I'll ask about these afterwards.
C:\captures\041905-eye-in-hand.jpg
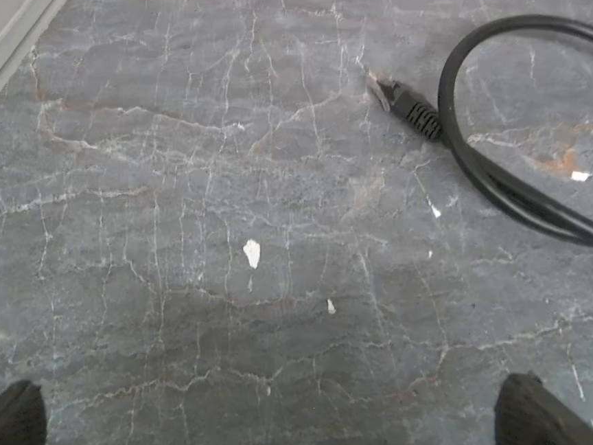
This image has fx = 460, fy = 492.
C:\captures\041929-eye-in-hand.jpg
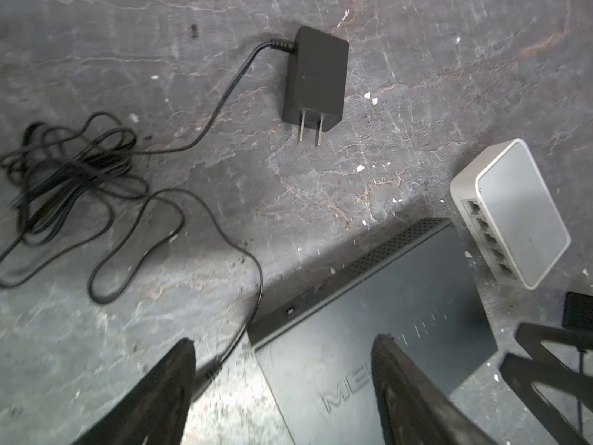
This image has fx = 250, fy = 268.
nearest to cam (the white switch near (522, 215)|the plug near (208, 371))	the plug
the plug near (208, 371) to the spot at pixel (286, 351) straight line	52 mm
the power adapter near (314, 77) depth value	150 mm
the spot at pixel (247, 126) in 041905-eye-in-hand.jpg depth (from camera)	201 mm
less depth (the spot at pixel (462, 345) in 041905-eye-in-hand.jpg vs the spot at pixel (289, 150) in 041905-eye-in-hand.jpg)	the spot at pixel (462, 345) in 041905-eye-in-hand.jpg
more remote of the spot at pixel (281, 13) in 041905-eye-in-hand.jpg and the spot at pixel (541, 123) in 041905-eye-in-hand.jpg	the spot at pixel (281, 13) in 041905-eye-in-hand.jpg
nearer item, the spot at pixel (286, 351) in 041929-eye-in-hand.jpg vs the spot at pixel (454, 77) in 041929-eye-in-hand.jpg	the spot at pixel (286, 351) in 041929-eye-in-hand.jpg
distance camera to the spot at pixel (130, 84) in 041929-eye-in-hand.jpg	140 mm
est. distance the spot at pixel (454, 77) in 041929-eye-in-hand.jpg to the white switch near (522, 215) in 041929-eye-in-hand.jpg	123 mm
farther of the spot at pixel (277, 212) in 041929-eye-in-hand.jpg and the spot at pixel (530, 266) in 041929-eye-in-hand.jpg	the spot at pixel (530, 266) in 041929-eye-in-hand.jpg
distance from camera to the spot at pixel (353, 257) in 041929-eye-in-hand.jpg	188 mm
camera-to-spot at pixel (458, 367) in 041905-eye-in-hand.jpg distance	157 mm
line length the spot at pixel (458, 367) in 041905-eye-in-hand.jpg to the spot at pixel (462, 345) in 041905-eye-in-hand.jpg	7 mm
